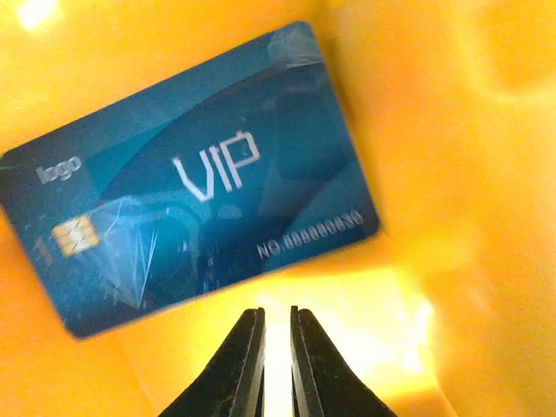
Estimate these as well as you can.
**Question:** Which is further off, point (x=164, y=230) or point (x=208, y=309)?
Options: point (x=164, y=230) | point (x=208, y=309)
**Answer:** point (x=208, y=309)

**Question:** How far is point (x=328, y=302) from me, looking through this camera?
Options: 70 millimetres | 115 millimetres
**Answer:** 115 millimetres

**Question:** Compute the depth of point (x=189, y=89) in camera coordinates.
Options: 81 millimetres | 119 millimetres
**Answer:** 81 millimetres

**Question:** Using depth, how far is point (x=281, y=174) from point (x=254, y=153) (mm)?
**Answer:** 8 millimetres

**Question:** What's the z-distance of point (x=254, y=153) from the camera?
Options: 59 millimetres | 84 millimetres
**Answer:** 84 millimetres

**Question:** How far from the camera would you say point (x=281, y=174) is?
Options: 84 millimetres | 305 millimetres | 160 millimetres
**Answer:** 84 millimetres

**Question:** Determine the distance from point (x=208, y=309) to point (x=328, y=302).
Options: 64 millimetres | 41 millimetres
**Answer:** 41 millimetres

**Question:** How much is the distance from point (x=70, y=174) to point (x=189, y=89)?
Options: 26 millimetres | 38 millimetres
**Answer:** 38 millimetres

